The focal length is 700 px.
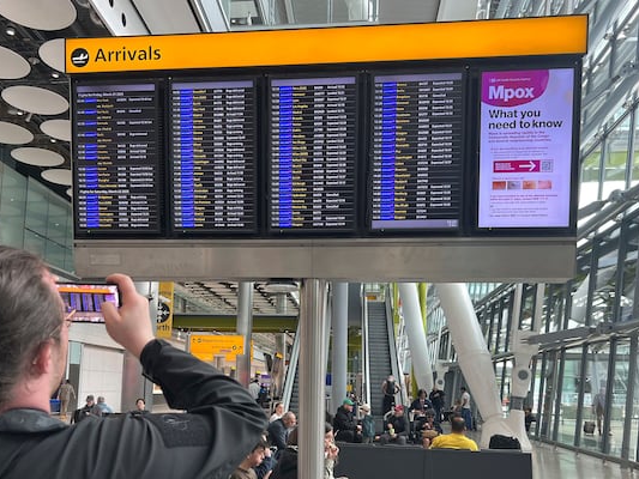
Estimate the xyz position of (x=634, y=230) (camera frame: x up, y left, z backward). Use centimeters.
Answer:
(21, -723, -1610)

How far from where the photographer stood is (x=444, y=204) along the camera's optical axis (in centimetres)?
432

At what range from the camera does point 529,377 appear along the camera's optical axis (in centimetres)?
1569

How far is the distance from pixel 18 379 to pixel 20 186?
23329 mm

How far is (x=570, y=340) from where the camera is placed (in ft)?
60.1

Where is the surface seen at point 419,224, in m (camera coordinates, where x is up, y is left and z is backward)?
(0.09, -0.61, -4.31)

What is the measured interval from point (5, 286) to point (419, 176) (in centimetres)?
356

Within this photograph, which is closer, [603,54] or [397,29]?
[397,29]

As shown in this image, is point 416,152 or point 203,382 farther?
point 416,152

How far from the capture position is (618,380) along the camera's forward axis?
53.3ft

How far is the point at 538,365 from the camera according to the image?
23806 mm

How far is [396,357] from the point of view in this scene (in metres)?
26.2

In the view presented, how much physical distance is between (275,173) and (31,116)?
15.4m

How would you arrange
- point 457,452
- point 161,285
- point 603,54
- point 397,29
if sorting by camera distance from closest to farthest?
point 397,29, point 457,452, point 603,54, point 161,285

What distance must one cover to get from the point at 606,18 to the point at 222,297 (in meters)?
42.1

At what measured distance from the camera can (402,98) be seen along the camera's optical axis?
440cm

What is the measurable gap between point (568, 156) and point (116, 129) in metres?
2.88

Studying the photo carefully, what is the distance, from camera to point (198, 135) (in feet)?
14.9

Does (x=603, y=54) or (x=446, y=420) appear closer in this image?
(x=603, y=54)

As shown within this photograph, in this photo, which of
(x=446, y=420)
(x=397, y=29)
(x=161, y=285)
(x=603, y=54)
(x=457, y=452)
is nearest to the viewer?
(x=397, y=29)

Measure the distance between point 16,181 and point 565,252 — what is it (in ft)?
69.4

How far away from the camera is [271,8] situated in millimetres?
8284

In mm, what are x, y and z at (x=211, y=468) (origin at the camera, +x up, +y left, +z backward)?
(-338, 159, -1027)
